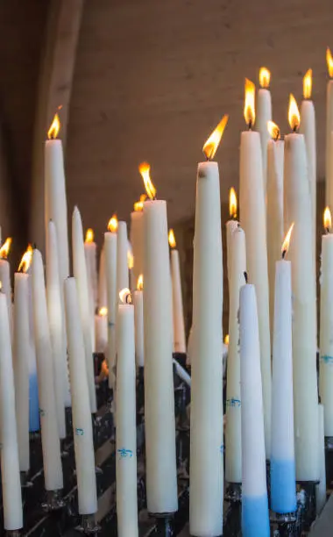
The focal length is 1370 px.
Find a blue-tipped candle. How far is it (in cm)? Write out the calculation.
Pixel: (251, 422)
Opposite edges: (248, 285), (257, 536)
Size in pixels = √((257 − 248)² + (536 − 285)²) = 251 px
Actual size ≈ 21.6 cm
Depth = focal length × actual size ÷ size in pixels = 1370 × 21.6 ÷ 251 = 117.9 cm
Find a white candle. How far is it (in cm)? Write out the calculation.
Pixel: (207, 354)
Opposite edges: (207, 533), (224, 119)
Size in pixels = √((224 − 207)² + (533 − 119)²) = 414 px
Actual size ≈ 36.6 cm
Depth = focal length × actual size ÷ size in pixels = 1370 × 36.6 ÷ 414 = 121.1 cm
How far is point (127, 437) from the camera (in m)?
1.25
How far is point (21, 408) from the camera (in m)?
1.43
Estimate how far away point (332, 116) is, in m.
1.59
